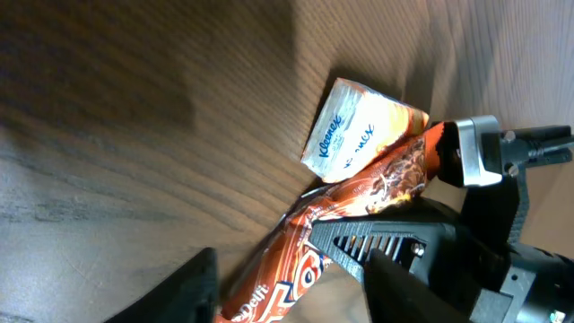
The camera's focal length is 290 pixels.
| claw tip to the packet @ (x=365, y=121) distance (cm) | 9.0 |
